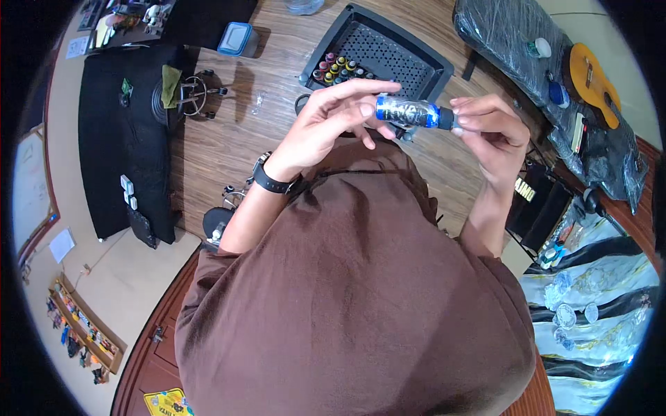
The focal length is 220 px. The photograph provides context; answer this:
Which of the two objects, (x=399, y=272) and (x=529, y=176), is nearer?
(x=399, y=272)

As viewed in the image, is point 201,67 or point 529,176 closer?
point 201,67

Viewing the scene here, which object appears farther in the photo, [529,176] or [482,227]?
[529,176]

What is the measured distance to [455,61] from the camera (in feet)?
3.423

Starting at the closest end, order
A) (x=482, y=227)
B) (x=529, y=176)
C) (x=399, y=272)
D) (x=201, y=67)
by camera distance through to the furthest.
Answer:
1. (x=399, y=272)
2. (x=482, y=227)
3. (x=201, y=67)
4. (x=529, y=176)

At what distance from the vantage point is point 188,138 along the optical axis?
125.3cm

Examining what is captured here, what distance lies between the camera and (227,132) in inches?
49.99

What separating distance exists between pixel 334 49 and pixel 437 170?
1.150m

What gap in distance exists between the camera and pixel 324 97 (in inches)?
7.98

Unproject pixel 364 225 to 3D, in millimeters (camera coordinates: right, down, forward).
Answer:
(25, 22, 237)

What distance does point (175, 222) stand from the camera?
156.4 cm

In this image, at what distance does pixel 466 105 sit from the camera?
0.176 meters

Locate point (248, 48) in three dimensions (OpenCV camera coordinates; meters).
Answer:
(-0.579, -0.988, 0.977)

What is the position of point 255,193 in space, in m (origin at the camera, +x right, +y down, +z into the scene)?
(-0.118, -0.017, 0.280)

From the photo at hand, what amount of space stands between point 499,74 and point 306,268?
1.679 metres

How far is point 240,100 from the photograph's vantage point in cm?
119.2

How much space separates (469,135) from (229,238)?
35.1 centimetres

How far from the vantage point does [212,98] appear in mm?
1125

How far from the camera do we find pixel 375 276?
0.598 ft

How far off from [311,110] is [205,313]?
0.242 m

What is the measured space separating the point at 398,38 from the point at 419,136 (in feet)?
2.930

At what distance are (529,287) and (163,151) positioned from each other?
10.448 ft

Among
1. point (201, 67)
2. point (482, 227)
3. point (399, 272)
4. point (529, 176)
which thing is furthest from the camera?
point (529, 176)
